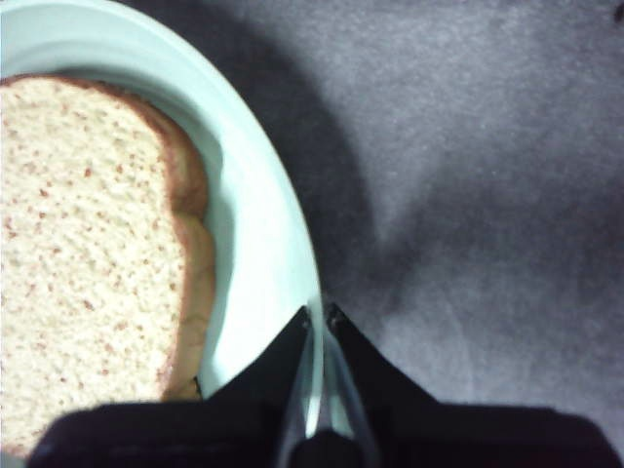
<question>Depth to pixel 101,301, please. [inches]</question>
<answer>About 6 in.</answer>
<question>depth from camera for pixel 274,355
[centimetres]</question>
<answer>About 10 cm.</answer>
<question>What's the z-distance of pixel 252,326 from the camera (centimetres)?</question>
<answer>About 15 cm.</answer>
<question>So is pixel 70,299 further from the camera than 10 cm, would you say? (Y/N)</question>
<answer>Y.</answer>
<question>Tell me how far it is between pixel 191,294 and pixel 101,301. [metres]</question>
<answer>About 0.03 m.</answer>
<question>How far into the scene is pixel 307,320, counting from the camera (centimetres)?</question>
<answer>About 12 cm.</answer>
